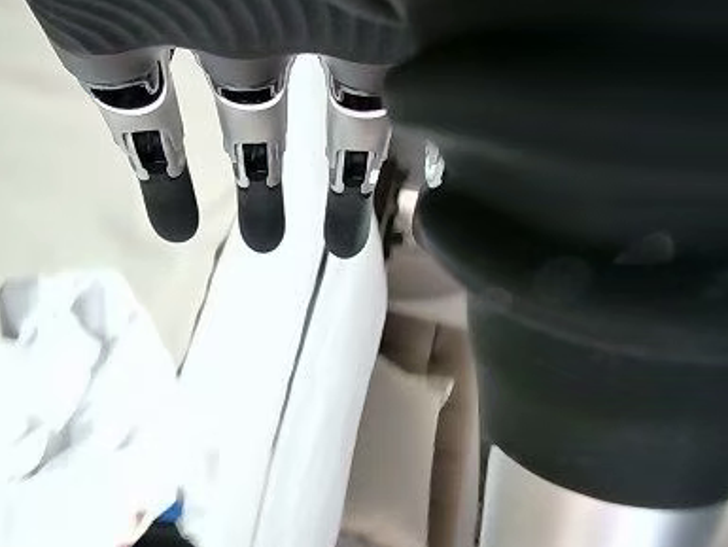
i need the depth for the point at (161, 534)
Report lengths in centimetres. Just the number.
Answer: 57.4
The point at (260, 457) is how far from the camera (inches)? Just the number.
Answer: 35.8
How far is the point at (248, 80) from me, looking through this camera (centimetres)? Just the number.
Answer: 13.1
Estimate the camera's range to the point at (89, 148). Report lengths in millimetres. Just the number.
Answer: 460
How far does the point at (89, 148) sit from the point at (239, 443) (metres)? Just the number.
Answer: 0.488
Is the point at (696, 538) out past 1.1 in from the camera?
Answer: yes
